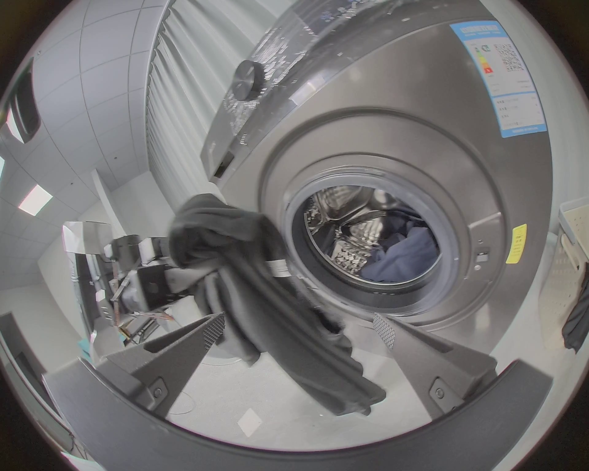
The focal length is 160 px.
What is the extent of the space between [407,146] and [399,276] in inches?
13.78

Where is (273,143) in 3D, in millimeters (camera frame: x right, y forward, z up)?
(-30, 214, 135)

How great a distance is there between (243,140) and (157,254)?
0.723 ft

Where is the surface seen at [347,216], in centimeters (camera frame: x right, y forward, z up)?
(19.7, 57.2, 6.9)

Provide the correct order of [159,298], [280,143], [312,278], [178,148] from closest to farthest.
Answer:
1. [159,298]
2. [280,143]
3. [312,278]
4. [178,148]

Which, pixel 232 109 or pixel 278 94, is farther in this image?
pixel 232 109

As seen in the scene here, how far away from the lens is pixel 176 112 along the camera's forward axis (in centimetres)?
110.8

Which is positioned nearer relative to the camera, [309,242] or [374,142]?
[374,142]

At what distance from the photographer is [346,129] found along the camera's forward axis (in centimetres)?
15.6

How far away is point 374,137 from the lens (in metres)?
0.145

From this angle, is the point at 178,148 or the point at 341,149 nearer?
the point at 341,149

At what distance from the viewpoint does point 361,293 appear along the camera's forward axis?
37.1cm

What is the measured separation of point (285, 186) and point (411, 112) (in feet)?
0.697

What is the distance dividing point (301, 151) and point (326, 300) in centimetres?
38.0

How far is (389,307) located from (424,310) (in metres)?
0.077

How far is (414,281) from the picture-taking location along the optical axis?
285mm

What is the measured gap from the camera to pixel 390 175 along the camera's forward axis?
0.509ft

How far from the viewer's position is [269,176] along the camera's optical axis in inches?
10.94

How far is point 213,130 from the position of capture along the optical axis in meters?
0.277

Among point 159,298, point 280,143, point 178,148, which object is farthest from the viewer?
point 178,148

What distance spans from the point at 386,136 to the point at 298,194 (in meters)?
0.155

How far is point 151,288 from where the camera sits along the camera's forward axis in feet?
0.452

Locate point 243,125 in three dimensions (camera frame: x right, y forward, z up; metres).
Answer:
(-0.080, 0.211, 0.171)
